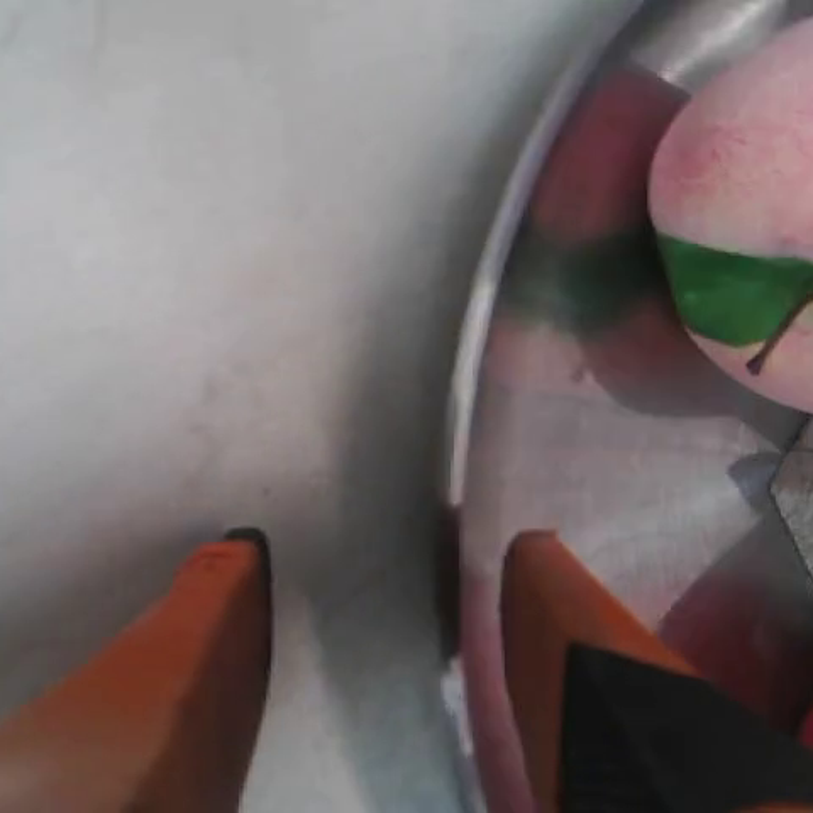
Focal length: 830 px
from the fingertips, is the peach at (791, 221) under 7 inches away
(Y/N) Y
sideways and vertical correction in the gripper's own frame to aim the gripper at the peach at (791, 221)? right: 2.2 inches; up: 2.0 inches
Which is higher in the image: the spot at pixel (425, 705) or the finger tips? the finger tips
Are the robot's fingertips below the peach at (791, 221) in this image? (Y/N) Y
